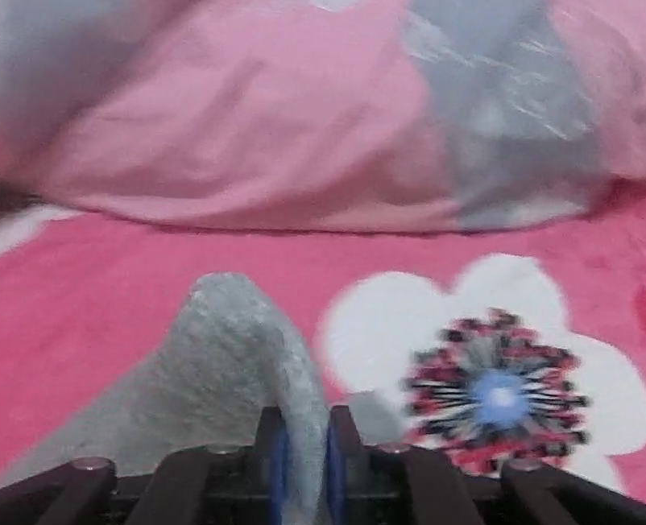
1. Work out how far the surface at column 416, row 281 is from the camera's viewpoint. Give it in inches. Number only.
17.0
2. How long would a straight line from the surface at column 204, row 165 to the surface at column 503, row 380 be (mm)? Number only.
259
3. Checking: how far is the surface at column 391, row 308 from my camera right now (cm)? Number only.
41.2
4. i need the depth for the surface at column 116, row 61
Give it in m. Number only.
0.419
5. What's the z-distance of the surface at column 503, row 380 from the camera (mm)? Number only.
378
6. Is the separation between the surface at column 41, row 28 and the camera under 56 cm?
yes
